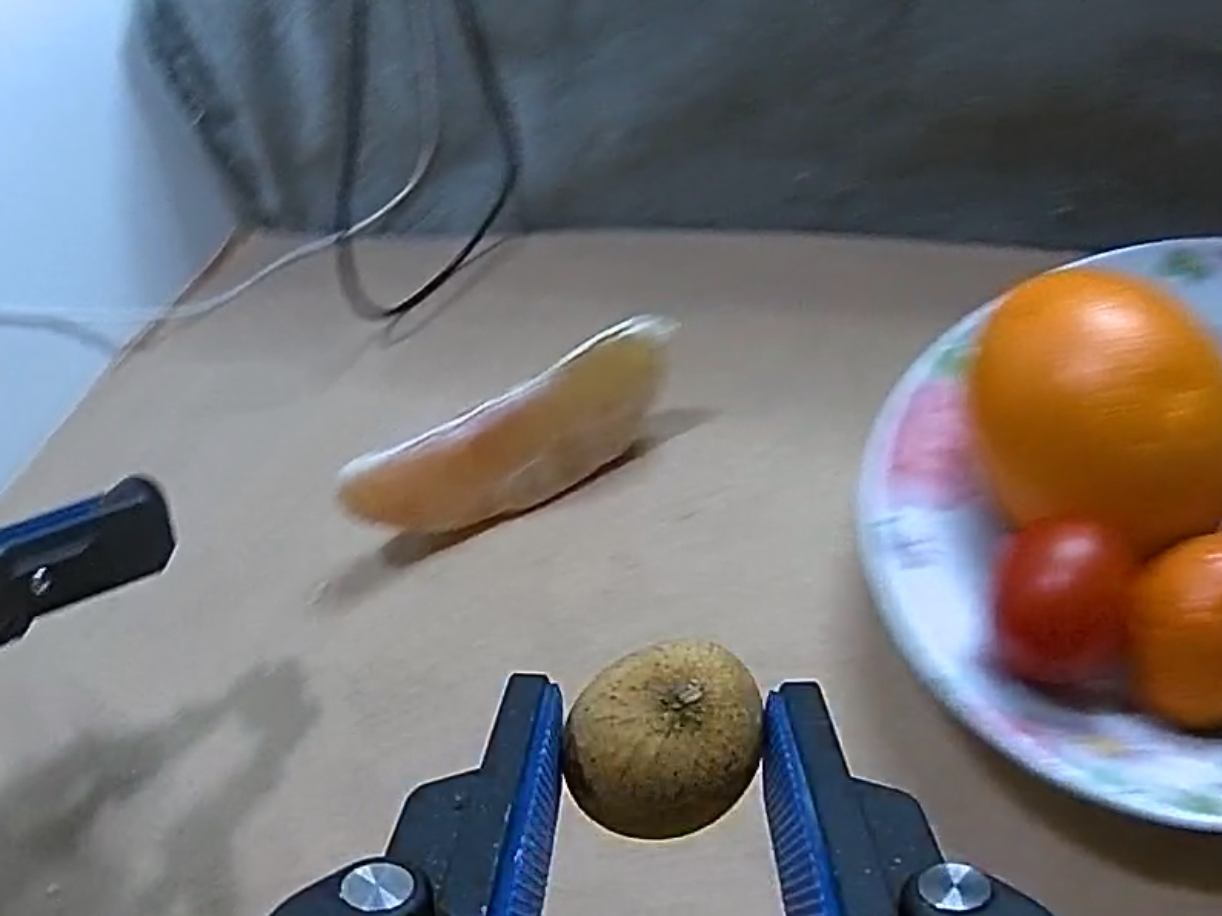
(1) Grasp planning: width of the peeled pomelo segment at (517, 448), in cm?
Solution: roughly 4 cm
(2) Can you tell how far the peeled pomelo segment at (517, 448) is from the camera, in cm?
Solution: roughly 28 cm
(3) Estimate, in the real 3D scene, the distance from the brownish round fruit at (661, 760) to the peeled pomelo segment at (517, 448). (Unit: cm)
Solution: roughly 19 cm
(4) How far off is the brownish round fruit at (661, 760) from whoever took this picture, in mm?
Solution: roughly 108 mm
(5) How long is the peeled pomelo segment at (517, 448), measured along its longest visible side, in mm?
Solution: roughly 102 mm
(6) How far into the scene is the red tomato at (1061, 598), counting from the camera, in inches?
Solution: roughly 6 in
